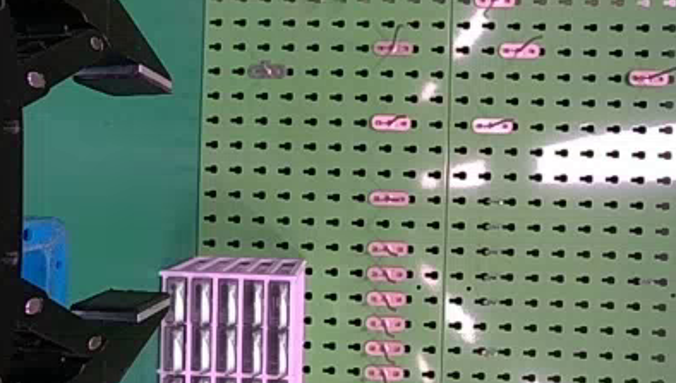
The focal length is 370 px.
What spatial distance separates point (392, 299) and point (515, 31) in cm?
58.1

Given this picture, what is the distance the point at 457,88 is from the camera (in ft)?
2.40

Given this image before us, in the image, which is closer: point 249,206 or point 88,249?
point 88,249

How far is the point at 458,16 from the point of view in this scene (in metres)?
0.73

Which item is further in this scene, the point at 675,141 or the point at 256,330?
the point at 675,141

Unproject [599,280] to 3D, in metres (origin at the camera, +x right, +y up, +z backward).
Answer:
(0.514, -0.175, -0.730)

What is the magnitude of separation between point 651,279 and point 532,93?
42.9cm

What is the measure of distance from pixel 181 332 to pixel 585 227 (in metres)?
0.79

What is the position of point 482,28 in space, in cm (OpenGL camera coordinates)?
(29.9, 33.6, -76.3)

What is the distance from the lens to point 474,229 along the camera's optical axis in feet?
2.40

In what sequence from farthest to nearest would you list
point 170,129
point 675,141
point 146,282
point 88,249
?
point 675,141, point 170,129, point 146,282, point 88,249

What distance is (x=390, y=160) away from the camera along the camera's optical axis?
2.411ft

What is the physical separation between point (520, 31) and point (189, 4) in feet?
2.08

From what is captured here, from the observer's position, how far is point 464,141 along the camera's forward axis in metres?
0.73

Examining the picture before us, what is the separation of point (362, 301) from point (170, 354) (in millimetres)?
354

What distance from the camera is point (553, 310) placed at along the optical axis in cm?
73.1

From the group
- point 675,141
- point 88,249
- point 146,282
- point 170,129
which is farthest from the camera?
point 675,141

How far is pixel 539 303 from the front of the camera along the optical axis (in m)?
0.73

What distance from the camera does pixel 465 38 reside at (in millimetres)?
732

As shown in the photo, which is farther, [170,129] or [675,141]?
[675,141]

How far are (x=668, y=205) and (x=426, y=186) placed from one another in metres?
0.48

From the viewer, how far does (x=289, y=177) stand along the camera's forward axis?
0.74 meters

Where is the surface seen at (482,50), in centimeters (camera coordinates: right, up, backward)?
(29.8, 28.9, -76.2)
